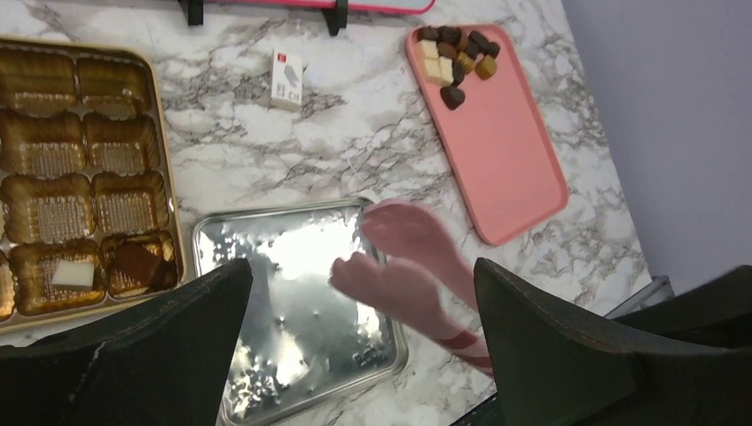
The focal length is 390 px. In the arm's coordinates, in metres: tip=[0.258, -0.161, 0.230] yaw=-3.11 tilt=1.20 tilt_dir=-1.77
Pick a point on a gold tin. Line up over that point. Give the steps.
Gold tin: pixel (87, 190)
Where the gripper would land: (360, 266)
Gap right in the picture ≈ -0.116 m
Gap up in the picture ≈ 0.070 m
Picture right, in the arm's axes = (cos(yaw), sin(yaw)) = (cos(-3.11), sin(-3.11)) = (-1.000, -0.032)
Picture up, in the arm's axes = (-sin(yaw), cos(yaw)) = (0.032, -1.000)
Move = gap right × picture right + gap up × picture up = -0.116 × (-1.000, -0.032) + 0.070 × (0.032, -1.000) = (0.118, -0.066) m
New position = tip + move = (0.258, -0.161) + (0.118, -0.066) = (0.376, -0.227) m
Length of the move = √(0.118² + (-0.066)²) = 0.135 m
Lined up before moving (within 0.02 m)? 0.135 ≥ 0.02, so no
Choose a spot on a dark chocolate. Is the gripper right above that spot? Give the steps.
Dark chocolate: pixel (452, 95)
Where the gripper would land: (360, 266)
Gap right in the picture ≈ 0.243 m
Gap up in the picture ≈ 0.266 m
Picture right, in the arm's axes = (cos(yaw), sin(yaw)) = (cos(-3.11), sin(-3.11)) = (-1.000, -0.032)
Picture up, in the arm's axes = (-sin(yaw), cos(yaw)) = (0.032, -1.000)
Move = gap right × picture right + gap up × picture up = 0.243 × (-1.000, -0.032) + 0.266 × (0.032, -1.000) = (-0.234, -0.274) m
New position = tip + move = (0.258, -0.161) + (-0.234, -0.274) = (0.024, -0.435) m
Length of the move = √((-0.234)² + (-0.274)²) = 0.360 m
Lined up (within 0.02 m)? 0.360 ≥ 0.02, so no
